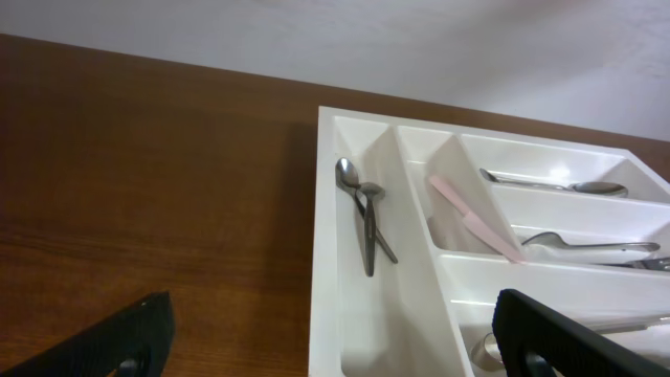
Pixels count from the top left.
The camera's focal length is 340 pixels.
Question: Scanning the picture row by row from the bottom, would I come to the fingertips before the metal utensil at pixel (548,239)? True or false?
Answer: true

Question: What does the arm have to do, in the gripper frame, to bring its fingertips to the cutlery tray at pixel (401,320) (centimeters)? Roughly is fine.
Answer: 5cm right, 14cm down, 13cm forward

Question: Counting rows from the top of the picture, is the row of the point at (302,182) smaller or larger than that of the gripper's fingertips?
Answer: smaller

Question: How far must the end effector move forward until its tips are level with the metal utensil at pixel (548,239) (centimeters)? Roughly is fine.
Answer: 22cm

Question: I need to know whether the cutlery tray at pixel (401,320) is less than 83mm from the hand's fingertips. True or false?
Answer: false

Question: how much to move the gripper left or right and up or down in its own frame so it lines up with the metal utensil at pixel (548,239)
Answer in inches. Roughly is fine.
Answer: 9in right, 5in down

